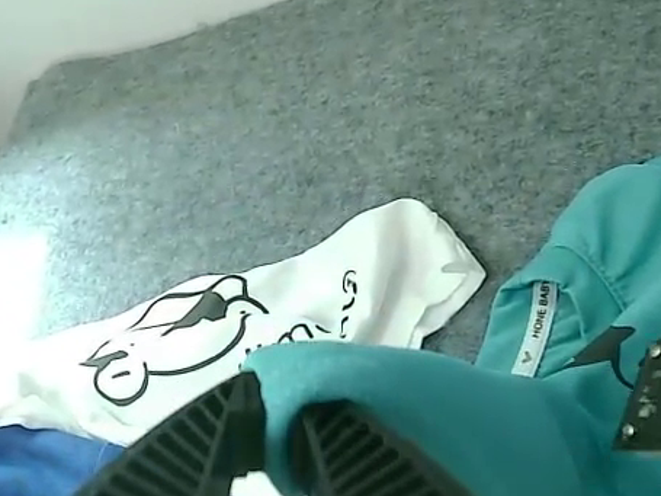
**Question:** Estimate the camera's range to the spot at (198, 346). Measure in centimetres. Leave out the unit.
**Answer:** 31

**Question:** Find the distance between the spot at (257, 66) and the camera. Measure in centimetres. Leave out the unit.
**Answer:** 48

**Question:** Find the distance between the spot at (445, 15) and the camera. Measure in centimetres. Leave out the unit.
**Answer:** 42

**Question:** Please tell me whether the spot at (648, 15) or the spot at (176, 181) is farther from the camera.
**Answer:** spot at (176, 181)

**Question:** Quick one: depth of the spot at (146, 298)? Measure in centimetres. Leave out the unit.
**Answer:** 39

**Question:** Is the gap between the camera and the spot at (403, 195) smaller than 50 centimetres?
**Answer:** Yes.

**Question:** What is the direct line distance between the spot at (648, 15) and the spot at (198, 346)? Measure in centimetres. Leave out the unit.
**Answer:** 29

